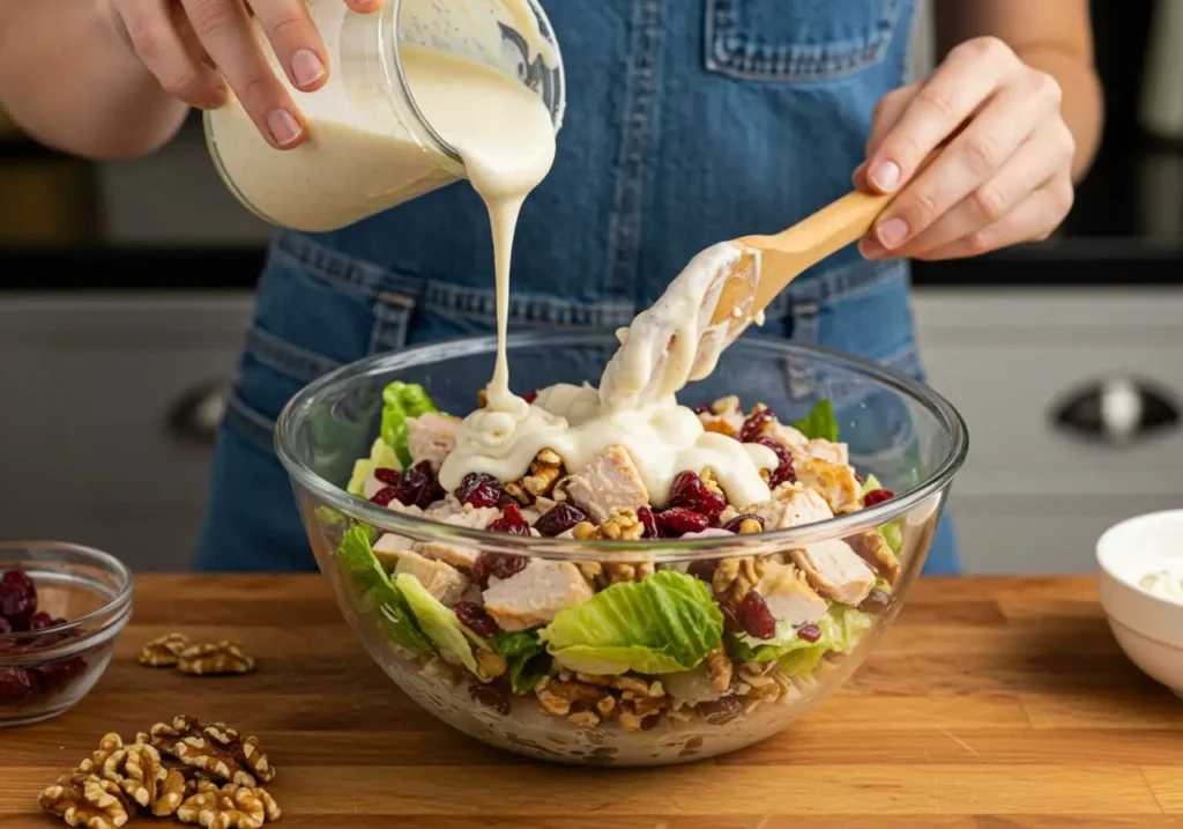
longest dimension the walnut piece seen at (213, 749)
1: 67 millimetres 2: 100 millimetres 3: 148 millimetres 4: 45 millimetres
4
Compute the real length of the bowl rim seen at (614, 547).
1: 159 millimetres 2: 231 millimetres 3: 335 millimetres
2
